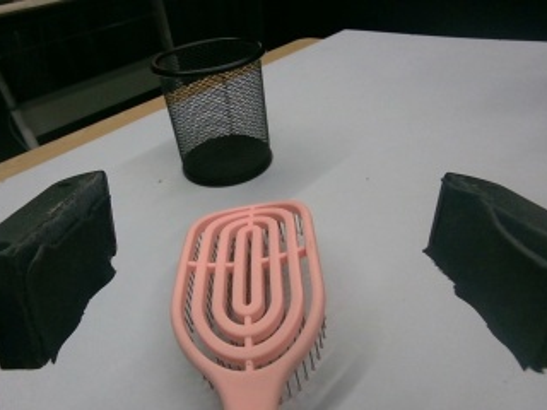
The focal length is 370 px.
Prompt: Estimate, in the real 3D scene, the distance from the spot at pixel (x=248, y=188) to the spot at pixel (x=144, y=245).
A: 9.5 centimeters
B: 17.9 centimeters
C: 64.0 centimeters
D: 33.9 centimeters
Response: A

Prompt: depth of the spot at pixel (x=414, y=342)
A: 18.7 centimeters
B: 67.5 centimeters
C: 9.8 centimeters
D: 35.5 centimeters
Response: A

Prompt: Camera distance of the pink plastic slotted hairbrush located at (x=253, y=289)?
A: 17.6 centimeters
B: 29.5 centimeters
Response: A

